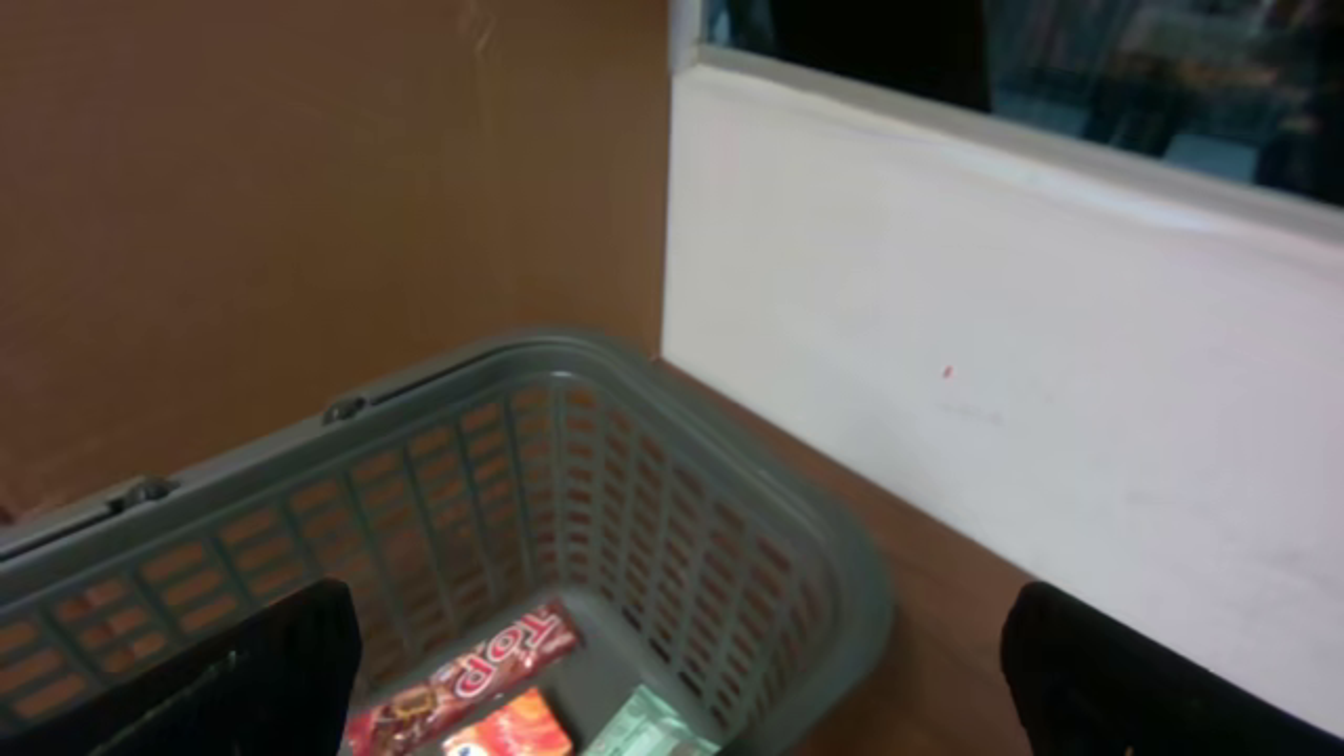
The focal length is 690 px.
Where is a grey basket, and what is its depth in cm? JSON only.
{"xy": [519, 475], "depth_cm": 50.2}
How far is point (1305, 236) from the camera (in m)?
0.431
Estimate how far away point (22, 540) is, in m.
0.306
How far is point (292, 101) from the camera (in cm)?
45.6
